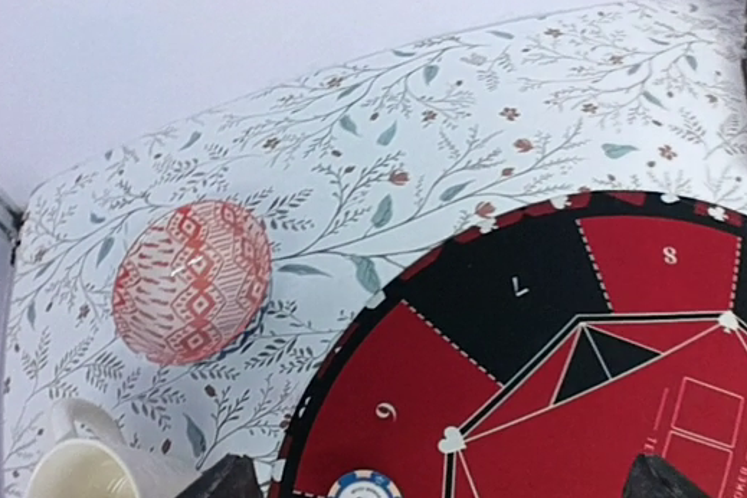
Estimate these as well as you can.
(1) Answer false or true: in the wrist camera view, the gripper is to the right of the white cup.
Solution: true
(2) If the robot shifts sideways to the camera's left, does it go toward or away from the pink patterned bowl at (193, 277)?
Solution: toward
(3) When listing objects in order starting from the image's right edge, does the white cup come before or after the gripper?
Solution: after
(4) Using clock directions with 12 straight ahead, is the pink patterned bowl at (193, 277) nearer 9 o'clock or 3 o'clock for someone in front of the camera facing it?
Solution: 3 o'clock
